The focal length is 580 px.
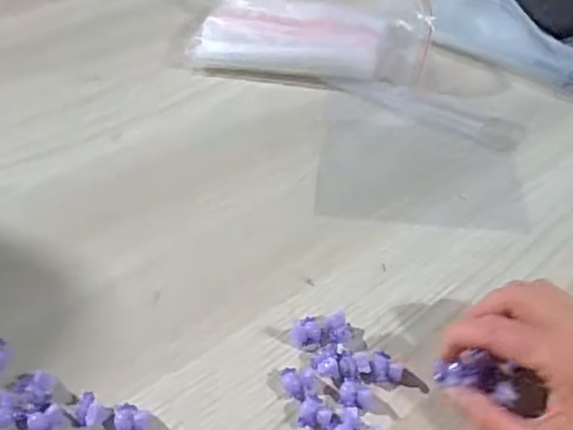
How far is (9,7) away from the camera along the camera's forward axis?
60.2 centimetres

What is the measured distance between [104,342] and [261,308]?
3.88 inches

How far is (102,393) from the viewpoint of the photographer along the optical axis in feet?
1.10

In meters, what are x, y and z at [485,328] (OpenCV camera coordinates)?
(0.108, 0.061, 0.308)

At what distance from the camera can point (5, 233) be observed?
1.285ft

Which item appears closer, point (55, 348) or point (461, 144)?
point (55, 348)

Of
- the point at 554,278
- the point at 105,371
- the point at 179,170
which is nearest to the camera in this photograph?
the point at 105,371

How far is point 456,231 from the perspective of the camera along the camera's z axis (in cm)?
41.4

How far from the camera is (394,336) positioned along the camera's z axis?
1.177ft

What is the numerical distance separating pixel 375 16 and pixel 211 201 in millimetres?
233

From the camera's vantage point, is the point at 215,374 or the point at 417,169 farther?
the point at 417,169

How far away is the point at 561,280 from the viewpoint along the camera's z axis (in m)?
0.38

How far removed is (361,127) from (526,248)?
168 millimetres

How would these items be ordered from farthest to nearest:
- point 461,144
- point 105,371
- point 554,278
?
point 461,144
point 554,278
point 105,371

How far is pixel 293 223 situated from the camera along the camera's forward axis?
16.28 inches

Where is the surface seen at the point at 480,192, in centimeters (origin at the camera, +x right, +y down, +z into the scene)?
(14.9, -1.7, 44.3)

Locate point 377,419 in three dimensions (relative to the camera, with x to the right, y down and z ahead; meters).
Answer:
(0.052, 0.116, 0.322)

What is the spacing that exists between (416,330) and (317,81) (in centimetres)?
26.8

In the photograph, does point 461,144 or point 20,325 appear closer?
point 20,325

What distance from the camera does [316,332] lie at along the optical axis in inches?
13.85

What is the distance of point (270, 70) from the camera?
0.55 metres

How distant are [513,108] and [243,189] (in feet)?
0.82

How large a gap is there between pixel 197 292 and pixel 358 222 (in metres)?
0.13
